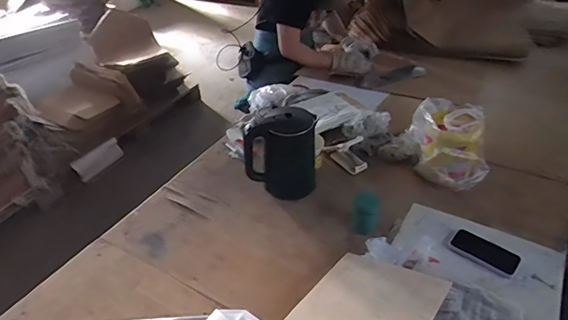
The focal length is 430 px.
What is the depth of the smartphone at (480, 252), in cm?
100.0
